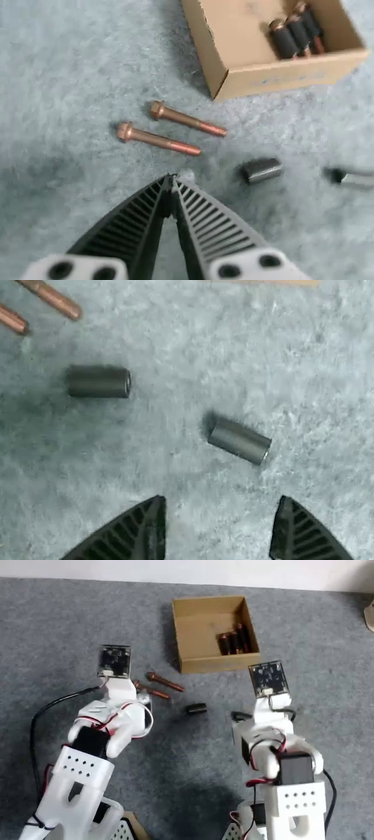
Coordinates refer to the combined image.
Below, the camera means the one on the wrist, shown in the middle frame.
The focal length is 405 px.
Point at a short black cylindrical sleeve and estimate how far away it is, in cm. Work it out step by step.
Pixel: (98, 383)
Endpoints: (66, 380), (131, 382)
Apparent size = √((131 - 66)² + (382 - 380)²) = 65 px
Physical size ≈ 3.7 cm
Depth = focal length · physical size / apparent size = 405 · 3.7 / 65 = 23.1 cm
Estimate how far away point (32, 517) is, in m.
0.23
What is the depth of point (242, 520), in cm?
23.4
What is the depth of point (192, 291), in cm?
26.4
